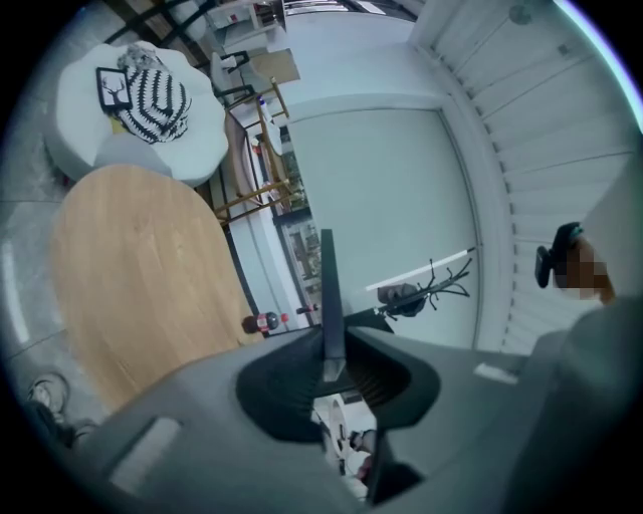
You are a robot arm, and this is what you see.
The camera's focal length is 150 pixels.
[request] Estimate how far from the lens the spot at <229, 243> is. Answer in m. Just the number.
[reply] 1.06
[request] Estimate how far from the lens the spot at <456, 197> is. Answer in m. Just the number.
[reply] 1.26
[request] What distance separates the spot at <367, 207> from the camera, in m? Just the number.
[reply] 1.25
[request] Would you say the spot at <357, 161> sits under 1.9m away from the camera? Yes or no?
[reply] Yes.
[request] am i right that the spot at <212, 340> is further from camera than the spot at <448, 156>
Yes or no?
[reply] No.
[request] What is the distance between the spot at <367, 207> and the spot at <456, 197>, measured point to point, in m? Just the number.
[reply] 1.04
